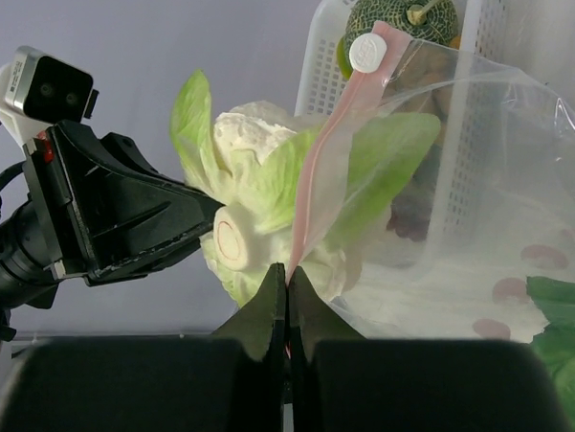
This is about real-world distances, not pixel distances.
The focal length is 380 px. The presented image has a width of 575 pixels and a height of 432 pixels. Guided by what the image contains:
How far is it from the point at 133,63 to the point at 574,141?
0.521 metres

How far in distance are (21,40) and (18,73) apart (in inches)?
11.79

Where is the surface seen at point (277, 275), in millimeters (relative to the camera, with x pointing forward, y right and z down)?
(128, -3, 20)

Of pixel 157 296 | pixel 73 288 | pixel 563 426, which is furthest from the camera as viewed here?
pixel 157 296

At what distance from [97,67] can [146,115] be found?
88mm

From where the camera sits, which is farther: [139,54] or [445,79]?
[139,54]

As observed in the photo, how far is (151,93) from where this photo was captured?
1.801ft

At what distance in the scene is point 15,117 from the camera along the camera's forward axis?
9.22 inches

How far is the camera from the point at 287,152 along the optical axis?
158 millimetres

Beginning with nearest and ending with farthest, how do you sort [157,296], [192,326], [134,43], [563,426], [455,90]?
1. [563,426]
2. [455,90]
3. [134,43]
4. [157,296]
5. [192,326]

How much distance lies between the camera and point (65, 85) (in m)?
0.252

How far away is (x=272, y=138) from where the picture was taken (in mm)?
168

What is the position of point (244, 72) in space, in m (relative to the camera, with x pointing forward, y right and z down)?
(0.584, -0.067, -0.222)

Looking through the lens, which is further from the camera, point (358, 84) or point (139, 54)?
point (139, 54)

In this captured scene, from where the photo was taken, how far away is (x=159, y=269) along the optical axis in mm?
246

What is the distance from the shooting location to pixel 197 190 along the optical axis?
0.207 meters

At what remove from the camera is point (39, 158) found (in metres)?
0.223

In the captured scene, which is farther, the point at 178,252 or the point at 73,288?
the point at 73,288

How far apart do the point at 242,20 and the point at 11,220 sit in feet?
1.417

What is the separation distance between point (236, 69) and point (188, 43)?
78 millimetres

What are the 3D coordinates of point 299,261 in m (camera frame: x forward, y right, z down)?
(0.142, 0.005, 0.017)

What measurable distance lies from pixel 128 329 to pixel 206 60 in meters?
0.533

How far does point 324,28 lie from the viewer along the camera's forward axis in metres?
0.511
